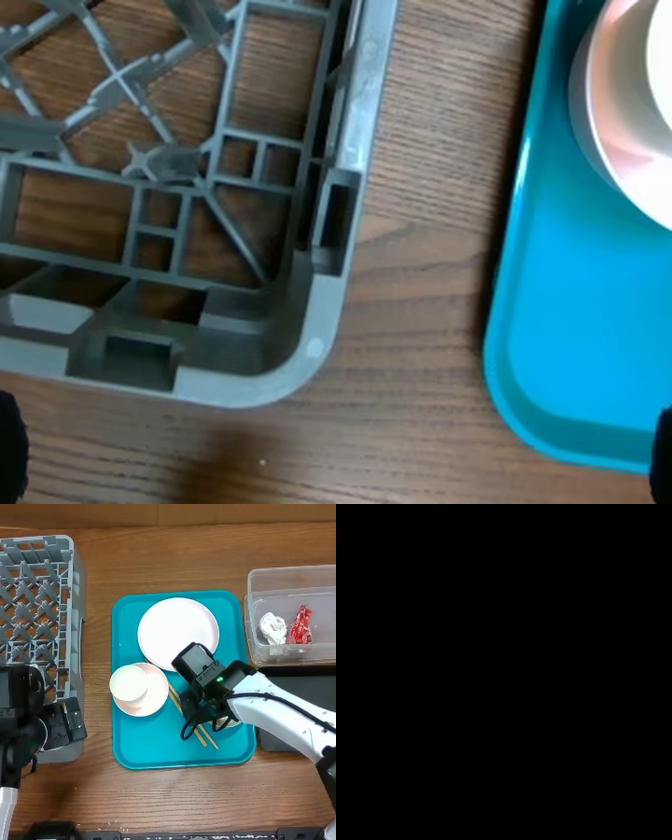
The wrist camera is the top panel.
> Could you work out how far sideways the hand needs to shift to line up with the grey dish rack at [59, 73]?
Left: 116 millimeters.
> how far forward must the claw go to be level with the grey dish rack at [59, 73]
Around 195 millimeters.
